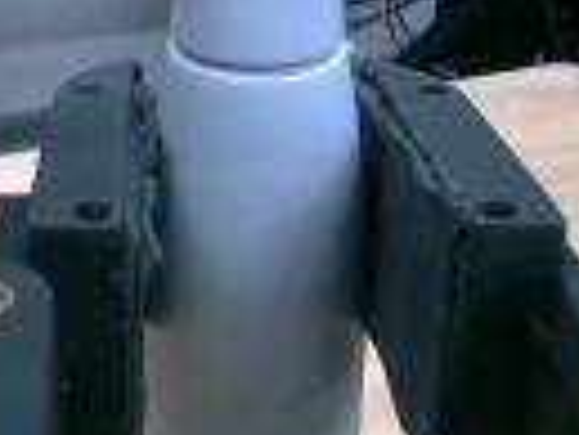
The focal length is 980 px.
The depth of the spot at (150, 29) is 179.2 cm.
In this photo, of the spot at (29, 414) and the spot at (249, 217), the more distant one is the spot at (249, 217).
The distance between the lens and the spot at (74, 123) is 9.0 cm.
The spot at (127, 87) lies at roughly 9.8 cm from the camera.
